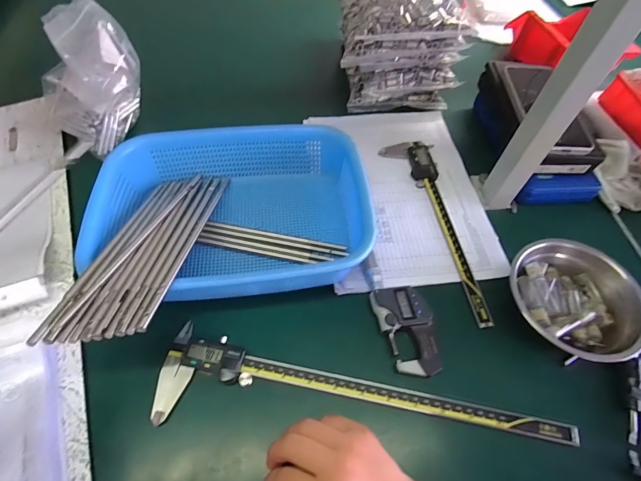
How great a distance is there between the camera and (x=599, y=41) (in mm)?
288

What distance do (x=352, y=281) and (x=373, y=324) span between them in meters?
0.054

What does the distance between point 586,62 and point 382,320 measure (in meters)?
0.291

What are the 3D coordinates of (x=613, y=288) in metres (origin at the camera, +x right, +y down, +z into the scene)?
(0.299, 0.048, 0.365)

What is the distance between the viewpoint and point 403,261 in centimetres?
42.8

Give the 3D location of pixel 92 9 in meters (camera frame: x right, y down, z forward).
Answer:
(-0.295, -0.299, 0.463)

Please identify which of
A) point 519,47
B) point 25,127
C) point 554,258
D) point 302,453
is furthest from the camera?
point 519,47

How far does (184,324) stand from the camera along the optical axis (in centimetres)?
37.6

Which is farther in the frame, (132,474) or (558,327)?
(558,327)

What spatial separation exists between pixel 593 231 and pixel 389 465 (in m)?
0.429

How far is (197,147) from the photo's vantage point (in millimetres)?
461

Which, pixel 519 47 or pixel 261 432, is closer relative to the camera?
pixel 261 432

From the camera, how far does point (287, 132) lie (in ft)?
1.526

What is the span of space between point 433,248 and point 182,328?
29.9cm

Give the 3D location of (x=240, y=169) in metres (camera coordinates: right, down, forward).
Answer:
(-0.108, -0.096, 0.484)

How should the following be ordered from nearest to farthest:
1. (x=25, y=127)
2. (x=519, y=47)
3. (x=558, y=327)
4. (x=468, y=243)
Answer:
(x=558, y=327)
(x=468, y=243)
(x=25, y=127)
(x=519, y=47)

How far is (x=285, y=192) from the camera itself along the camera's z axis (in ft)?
1.602

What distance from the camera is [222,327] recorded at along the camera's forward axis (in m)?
0.377

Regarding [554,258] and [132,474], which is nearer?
[132,474]

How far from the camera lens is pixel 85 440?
1.039 feet

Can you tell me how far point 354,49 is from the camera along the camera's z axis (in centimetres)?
50.3

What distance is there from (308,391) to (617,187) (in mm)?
476

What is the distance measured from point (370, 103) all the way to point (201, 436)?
1.638 ft
